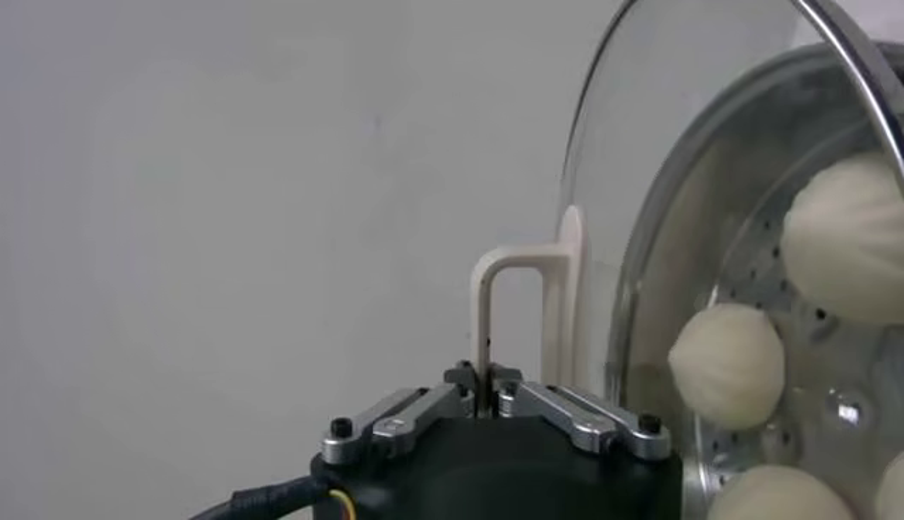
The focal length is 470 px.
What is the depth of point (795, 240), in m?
0.211
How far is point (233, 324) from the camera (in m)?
0.565
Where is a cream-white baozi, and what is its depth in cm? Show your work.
Pixel: (726, 355)
Endpoints: (707, 310), (753, 425)
Size in pixels = sqrt((753 - 707)**2 + (425 - 310)**2) = 124 px
True size ~ 7.2 cm
Distance from the camera = focal length * true size / size in pixels = 470 * 7.2 / 124 = 27.3 cm
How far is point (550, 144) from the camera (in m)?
0.521
